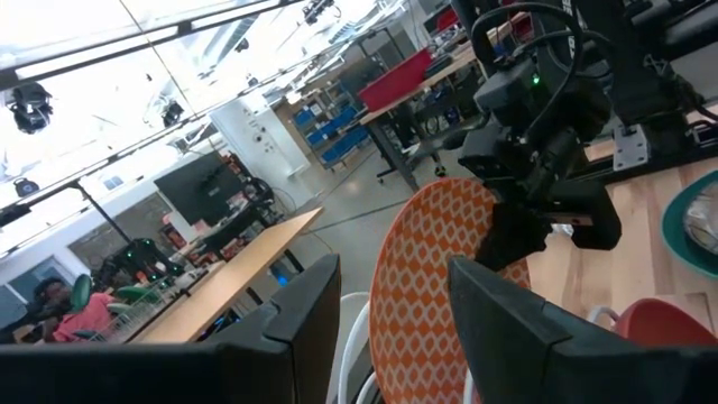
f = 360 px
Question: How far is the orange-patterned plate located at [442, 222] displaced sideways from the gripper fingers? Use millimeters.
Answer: Right by 55 millimeters.

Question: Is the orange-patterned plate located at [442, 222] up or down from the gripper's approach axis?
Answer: Down.

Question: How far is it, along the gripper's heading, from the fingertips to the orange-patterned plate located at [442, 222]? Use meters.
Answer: Around 0.181 meters.

